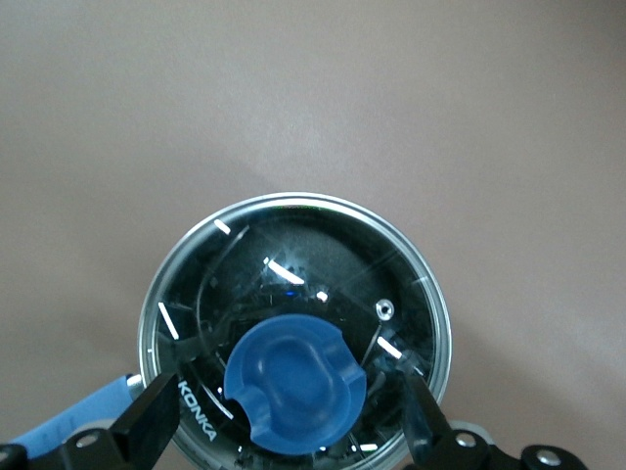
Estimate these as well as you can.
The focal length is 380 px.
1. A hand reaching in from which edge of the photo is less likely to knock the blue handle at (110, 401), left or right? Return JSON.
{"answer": "right"}
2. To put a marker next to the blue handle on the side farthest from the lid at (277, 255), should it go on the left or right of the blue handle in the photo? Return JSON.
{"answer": "left"}
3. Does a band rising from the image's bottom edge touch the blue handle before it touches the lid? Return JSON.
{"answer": "yes"}
